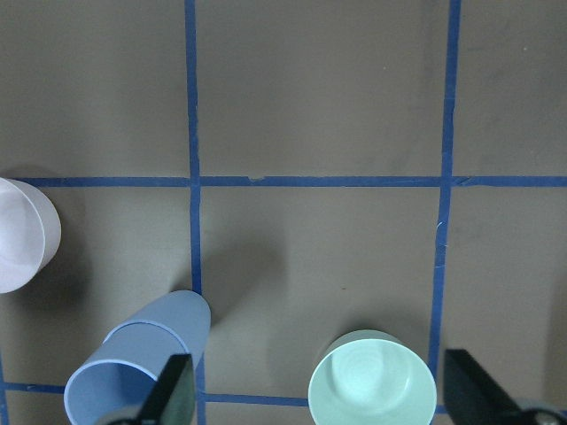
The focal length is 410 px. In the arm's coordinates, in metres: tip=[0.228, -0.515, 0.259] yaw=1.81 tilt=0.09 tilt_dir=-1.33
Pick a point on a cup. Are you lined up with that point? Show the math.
Cup: pixel (368, 380)
Spot straight below the gripper: (322, 246)
Offset right in the picture: about 0.047 m
Offset up in the picture: about -0.143 m
Picture right, in the arm's axes = (cos(yaw), sin(yaw)) = (cos(1.81), sin(1.81)) = (-0.237, 0.972)
Picture up, in the arm's axes = (-sin(yaw), cos(yaw)) = (-0.972, -0.237)
Move = offset right * picture right + offset up * picture up = 0.047 * (-0.237, 0.972) + (-0.143) * (-0.972, -0.237) = (0.128, 0.080) m
Target = tip + move = (0.228, -0.515) + (0.128, 0.080) = (0.356, -0.435) m
Length of the move = sqrt(0.128^2 + 0.080^2) = 0.151 m
Lined up (within 0.02 m)? 0.151 >= 0.02, so no
